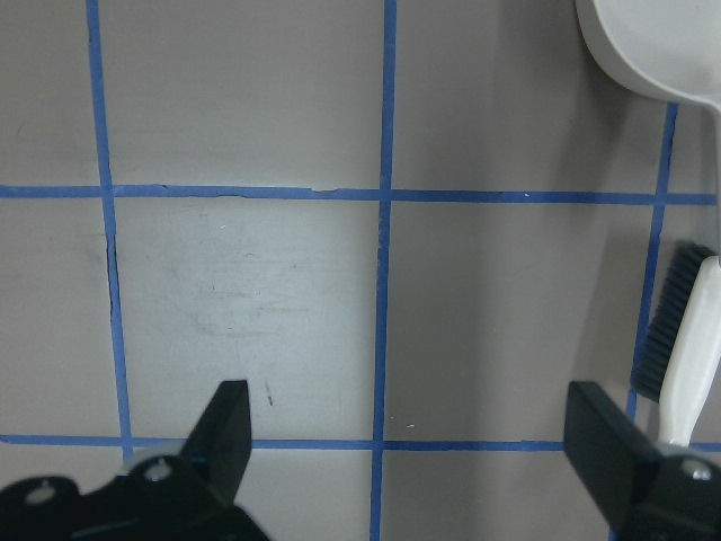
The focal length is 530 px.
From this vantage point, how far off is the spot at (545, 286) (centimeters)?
47.3 cm.
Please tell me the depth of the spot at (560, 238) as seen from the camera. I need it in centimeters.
46.4 cm.
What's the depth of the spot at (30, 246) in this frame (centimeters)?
46.0 cm.
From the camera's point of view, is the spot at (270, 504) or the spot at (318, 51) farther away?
The spot at (270, 504).
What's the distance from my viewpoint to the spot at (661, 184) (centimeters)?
45.6 cm.
